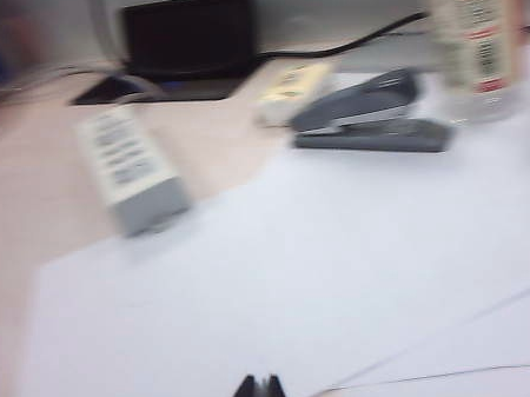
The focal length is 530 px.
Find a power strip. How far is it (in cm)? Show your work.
Position in the image: (143, 190)
Edges: (98, 189), (158, 149)
Apparent span = √((158 − 98)² + (189 − 149)²) = 72 px
Physical span ≈ 5.7 cm
Depth = focal length × physical span ÷ apparent span = 530 × 5.7 ÷ 72 = 42.0 cm
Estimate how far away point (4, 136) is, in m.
0.680
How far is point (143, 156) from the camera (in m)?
0.439
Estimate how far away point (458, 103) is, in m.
0.413
